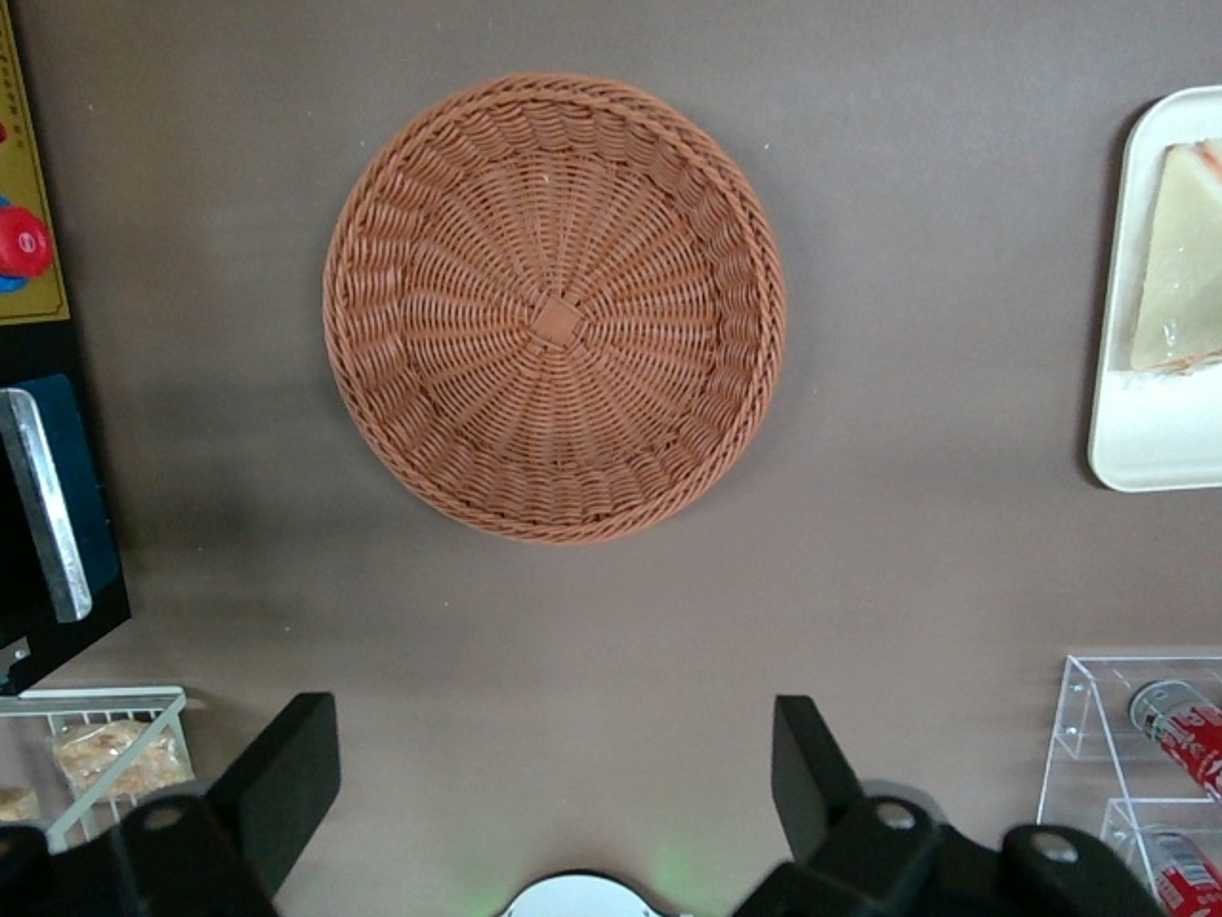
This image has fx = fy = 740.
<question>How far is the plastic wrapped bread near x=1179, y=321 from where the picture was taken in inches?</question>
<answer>19.5</answer>
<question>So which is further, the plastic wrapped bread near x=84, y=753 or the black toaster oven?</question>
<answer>plastic wrapped bread</answer>
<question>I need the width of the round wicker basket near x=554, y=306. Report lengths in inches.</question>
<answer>11.4</answer>
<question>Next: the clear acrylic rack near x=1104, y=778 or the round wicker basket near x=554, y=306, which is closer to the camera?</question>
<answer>round wicker basket</answer>
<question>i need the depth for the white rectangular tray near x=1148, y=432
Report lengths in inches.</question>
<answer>20.6</answer>
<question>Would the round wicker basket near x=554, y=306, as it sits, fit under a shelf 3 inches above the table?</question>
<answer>Yes.</answer>
